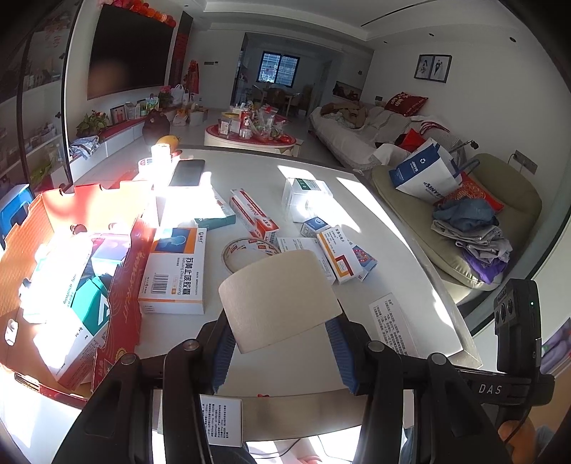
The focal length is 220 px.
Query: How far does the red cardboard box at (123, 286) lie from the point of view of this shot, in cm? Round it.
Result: 16 centimetres
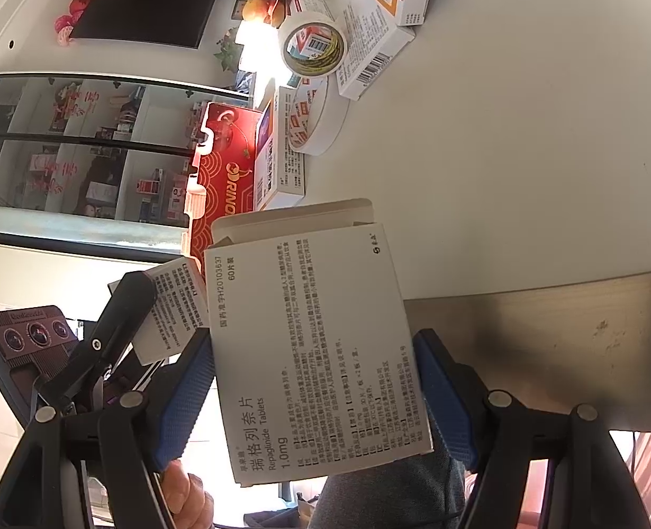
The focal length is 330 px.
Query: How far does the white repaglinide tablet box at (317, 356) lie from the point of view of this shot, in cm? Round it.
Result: 11 centimetres
